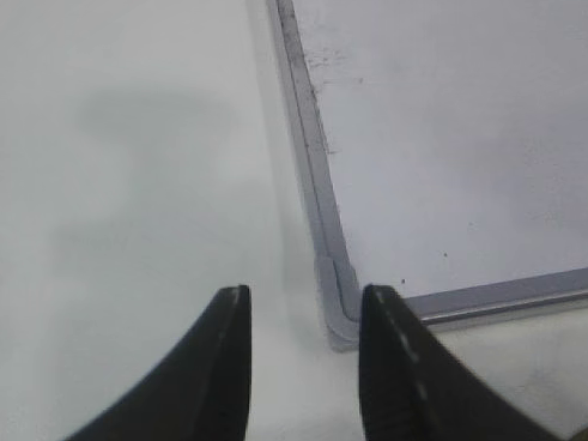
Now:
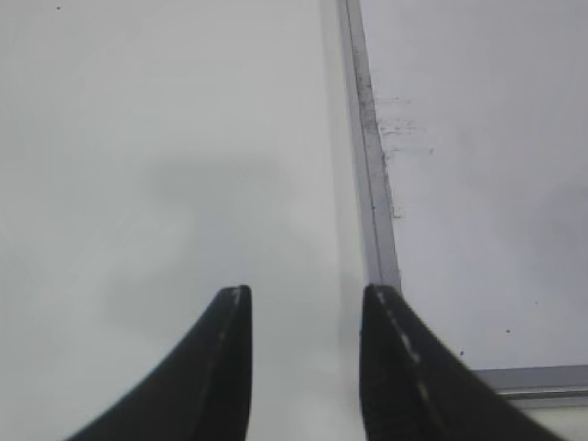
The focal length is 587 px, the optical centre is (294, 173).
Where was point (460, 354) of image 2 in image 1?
[402, 282]
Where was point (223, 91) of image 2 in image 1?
[137, 32]
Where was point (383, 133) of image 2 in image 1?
[311, 66]
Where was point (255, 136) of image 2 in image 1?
[177, 79]
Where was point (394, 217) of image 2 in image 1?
[329, 153]
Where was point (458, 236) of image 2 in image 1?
[393, 166]
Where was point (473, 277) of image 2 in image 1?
[410, 206]
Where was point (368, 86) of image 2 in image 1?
[291, 16]
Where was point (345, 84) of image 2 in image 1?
[267, 15]
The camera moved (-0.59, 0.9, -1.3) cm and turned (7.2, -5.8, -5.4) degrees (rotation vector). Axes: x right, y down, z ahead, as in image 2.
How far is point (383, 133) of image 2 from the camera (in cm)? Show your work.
Match in image 1: (311, 66)
Lens distortion: small
Corrected for the turn = (311, 66) rotated by (-7.2, 5.8, 5.4) degrees = (377, 145)
Shift in y = 145 - 133 = 12 px
Pixels from centre = 145 - 173 = -28 px
Depth = (focal length * move down - pixels from centre * move ahead) / shift = (587 * 0.9 - (-28) * (-1.3)) / 12 = (528.3 - 36.4) / 12 = 491.9 / 12 = 41.0 cm
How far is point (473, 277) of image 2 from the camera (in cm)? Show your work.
Match in image 1: (410, 206)
Lens distortion: small
Corrected for the turn = (410, 206) rotated by (-7.2, 5.8, 5.4) degrees = (468, 297)
Shift in y = 297 - 277 = 20 px
Pixels from centre = 297 - 173 = 124 px
Depth = (focal length * move down - pixels from centre * move ahead) / shift = (587 * 0.9 - 124 * (-1.3)) / 20 = (528.3 - (-161.2)) / 20 = 689.5 / 20 = 34.5 cm
